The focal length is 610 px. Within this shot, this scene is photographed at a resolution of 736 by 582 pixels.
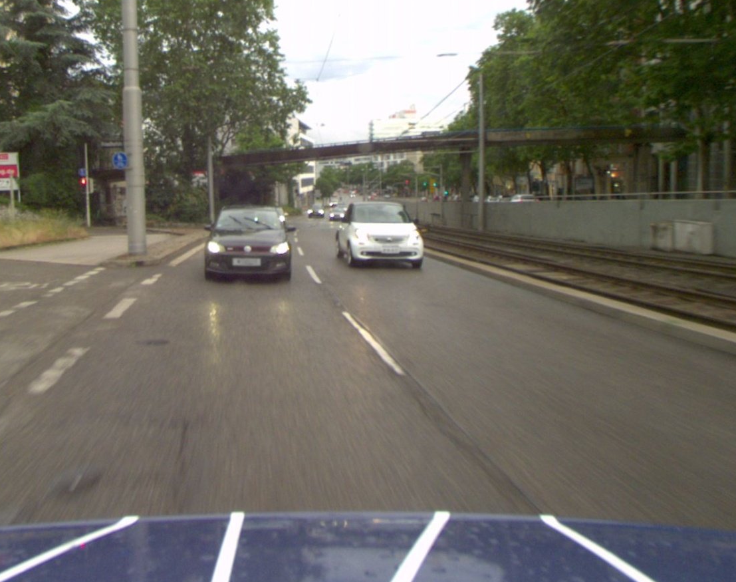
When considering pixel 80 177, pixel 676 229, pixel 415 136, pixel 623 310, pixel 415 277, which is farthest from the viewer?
pixel 415 136

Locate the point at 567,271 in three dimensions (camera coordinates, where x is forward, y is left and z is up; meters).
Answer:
(16.55, -4.69, 0.60)

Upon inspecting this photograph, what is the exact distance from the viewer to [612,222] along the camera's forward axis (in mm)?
23908

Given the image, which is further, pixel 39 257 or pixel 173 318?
pixel 39 257

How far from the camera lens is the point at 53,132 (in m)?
31.7

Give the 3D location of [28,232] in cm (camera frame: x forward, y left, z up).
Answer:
(1880, 1168, 189)

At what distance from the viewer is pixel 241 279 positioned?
40.1 feet

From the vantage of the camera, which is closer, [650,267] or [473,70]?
[650,267]

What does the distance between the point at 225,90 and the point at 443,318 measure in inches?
1287

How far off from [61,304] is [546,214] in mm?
24513

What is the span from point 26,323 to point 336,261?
9.94 metres

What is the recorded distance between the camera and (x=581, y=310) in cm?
962

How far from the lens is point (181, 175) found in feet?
127

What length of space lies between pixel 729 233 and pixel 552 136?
29188 mm

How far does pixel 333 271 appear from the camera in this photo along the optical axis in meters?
14.3

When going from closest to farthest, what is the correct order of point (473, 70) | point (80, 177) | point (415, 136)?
point (80, 177) < point (415, 136) < point (473, 70)

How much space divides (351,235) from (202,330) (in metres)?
8.23

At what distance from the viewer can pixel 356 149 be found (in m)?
45.9

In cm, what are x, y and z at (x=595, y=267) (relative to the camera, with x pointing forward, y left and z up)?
(1716, -551, 71)

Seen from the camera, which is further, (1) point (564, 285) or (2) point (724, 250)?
(2) point (724, 250)

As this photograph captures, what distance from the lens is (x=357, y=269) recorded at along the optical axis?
14885 millimetres

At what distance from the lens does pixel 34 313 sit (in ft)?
27.5

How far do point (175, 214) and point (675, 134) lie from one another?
112ft
